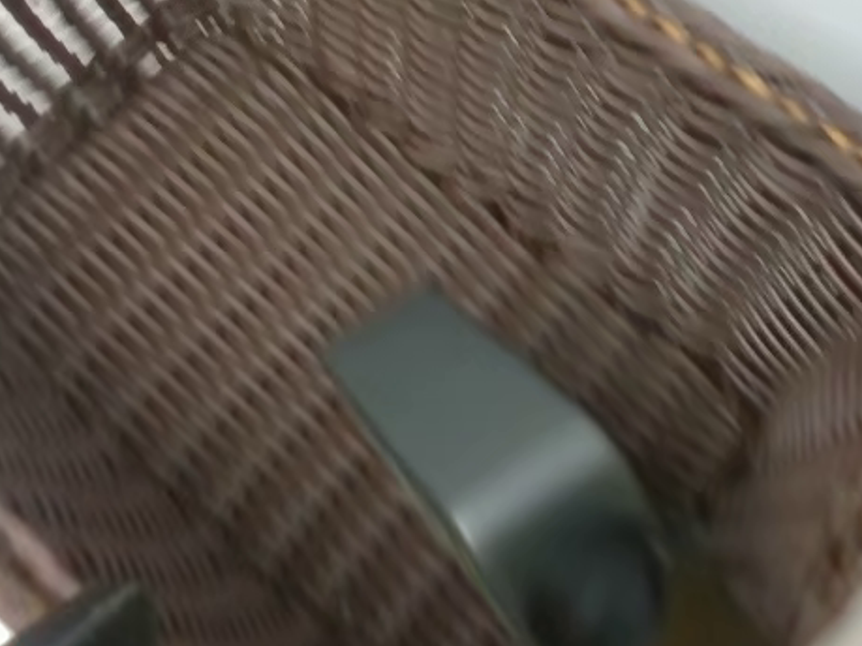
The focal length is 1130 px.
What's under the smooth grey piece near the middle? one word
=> Basket
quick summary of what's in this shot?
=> A blurry close-up of a brown woven basket with gold trim along its edge, with a grey gripper finger reaching in over it.
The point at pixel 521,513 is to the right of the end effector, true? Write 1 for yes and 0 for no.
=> 0
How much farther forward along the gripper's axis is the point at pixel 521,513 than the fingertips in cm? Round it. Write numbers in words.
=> Nine centimetres.
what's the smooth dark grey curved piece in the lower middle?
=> It looks like one of the gripper's fingers.
